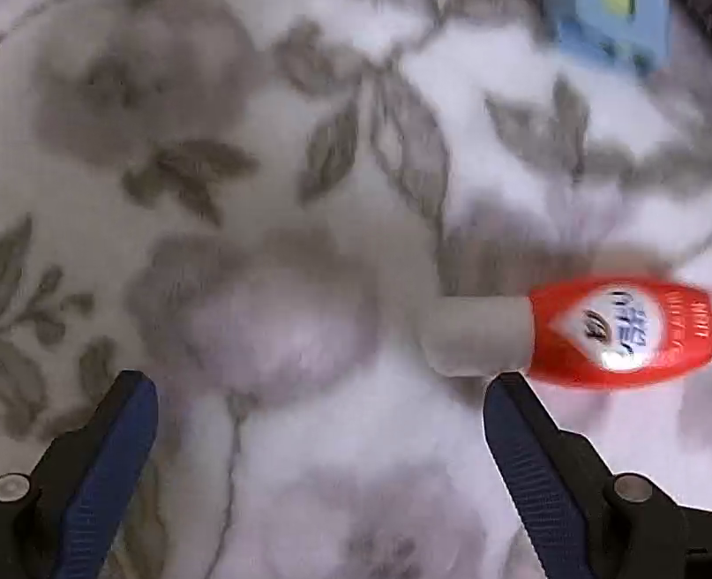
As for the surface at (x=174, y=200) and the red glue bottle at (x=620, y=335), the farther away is the surface at (x=174, y=200).
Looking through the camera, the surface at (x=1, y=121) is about 14 cm away.
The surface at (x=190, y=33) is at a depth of 14 cm.
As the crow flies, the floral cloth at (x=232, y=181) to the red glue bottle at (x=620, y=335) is 10 cm.
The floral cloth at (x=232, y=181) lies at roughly 14 cm from the camera.
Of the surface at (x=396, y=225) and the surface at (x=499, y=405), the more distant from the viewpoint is the surface at (x=396, y=225).
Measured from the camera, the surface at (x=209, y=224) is 14 cm away.
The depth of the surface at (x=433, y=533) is 13 cm.
